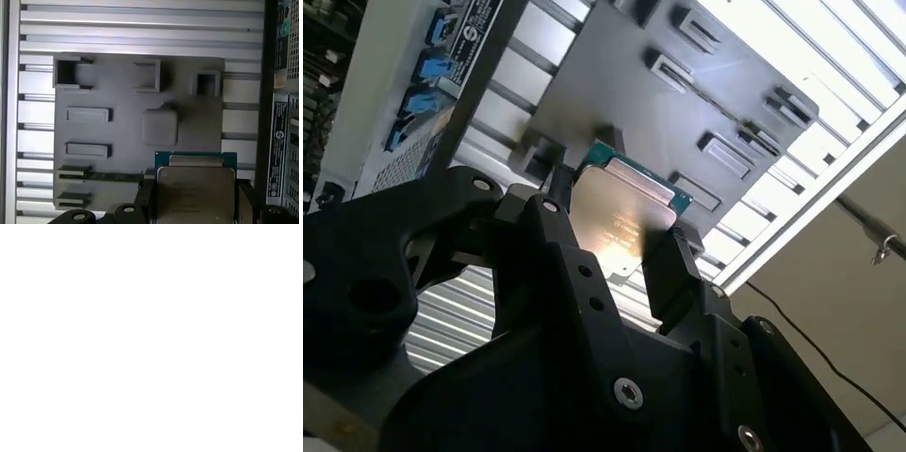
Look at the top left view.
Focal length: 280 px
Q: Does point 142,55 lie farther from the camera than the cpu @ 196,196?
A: Yes.
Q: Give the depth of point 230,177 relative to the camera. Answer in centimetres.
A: 15.3 cm.
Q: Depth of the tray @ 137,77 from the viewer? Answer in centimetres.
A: 36.5 cm.
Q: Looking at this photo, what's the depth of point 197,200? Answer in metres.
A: 0.155 m.
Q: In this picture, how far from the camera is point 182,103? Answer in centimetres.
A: 36.1 cm.
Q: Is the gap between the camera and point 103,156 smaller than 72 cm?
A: Yes.
